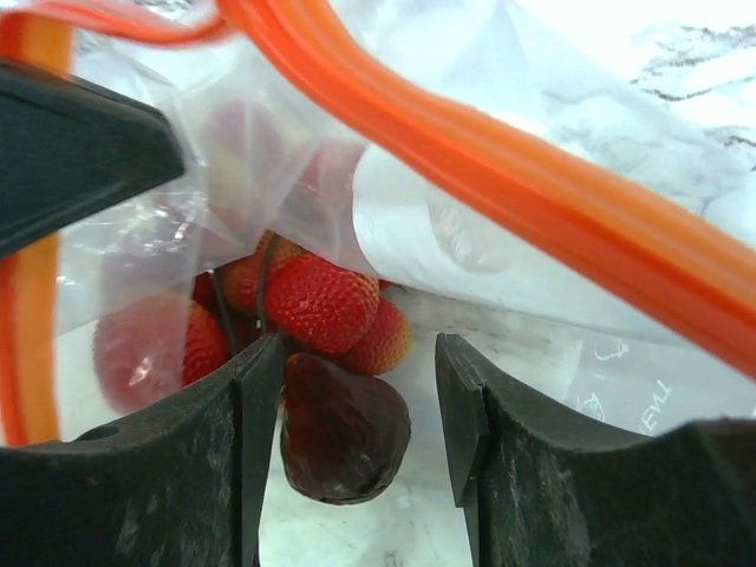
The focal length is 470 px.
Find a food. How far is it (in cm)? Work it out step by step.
Pixel: (347, 428)
Endpoints: (312, 499), (357, 376)
Size in the image = sqrt((357 - 312)**2 + (499 - 376)**2) = 131 px
Real size ~ 4.4 cm
Distance from the camera = focal length * real size / size in the image = 470 * 4.4 / 131 = 15.8 cm
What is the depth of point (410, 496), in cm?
20.9
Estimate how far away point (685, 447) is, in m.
0.036
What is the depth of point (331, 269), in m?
0.175
